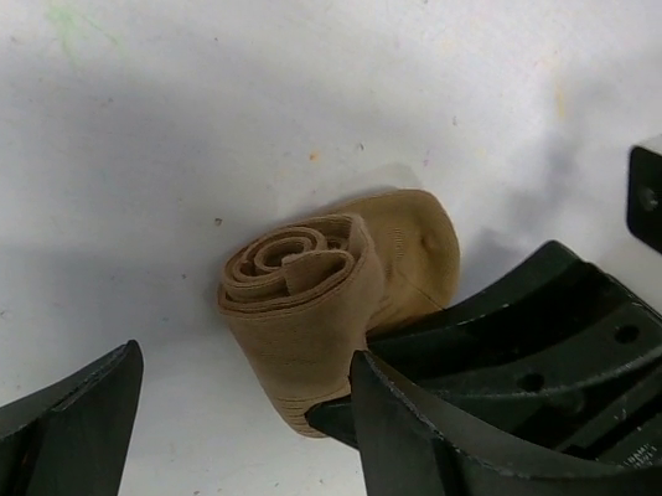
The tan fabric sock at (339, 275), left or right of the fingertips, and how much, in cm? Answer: About 2.9 centimetres to the right, I think.
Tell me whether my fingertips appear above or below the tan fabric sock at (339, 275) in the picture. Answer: In the picture, the fingertips are below the tan fabric sock at (339, 275).
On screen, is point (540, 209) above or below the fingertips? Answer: Point (540, 209) appears above the fingertips in the frame.
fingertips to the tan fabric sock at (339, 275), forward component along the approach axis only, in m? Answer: 0.025 metres more.
